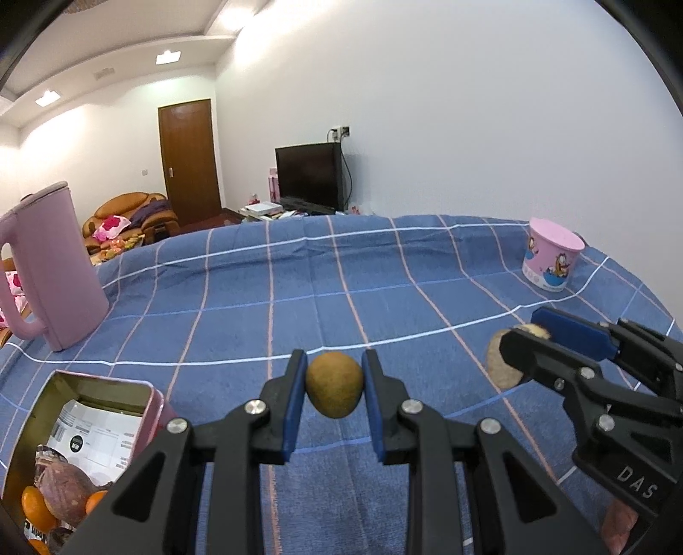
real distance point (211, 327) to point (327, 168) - 1.49 m
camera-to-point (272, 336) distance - 0.25 m
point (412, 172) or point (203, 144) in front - point (412, 172)
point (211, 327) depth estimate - 0.26 m
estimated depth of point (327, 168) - 1.50 m
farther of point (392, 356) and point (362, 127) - point (362, 127)
